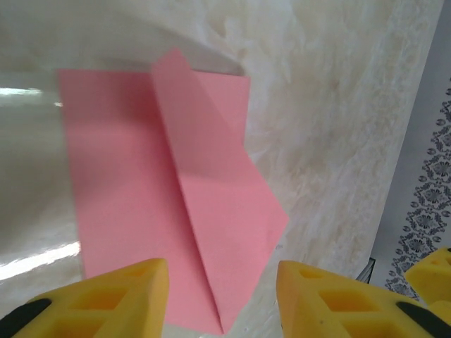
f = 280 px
the pink paper sheet at (170, 186) axial distance ahead of gripper:
5 centimeters.
the pink paper sheet at (170, 186) left-right relation to gripper:
Left.
